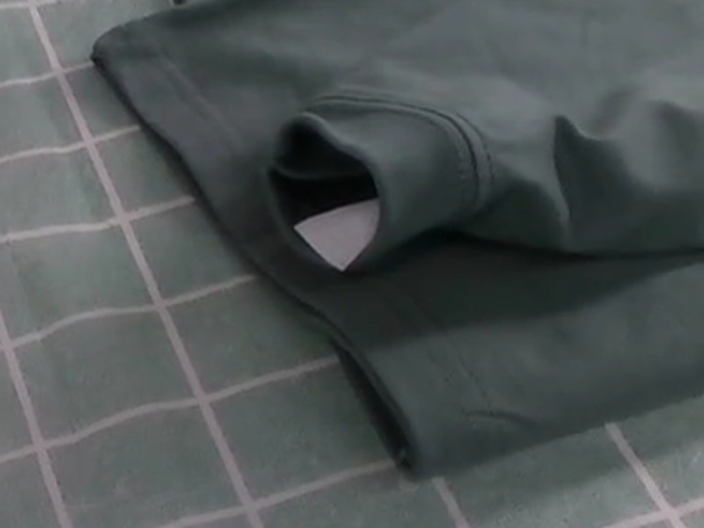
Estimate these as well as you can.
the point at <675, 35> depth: 48.1cm
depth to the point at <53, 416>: 44.7cm
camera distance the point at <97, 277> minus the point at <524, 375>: 6.6cm
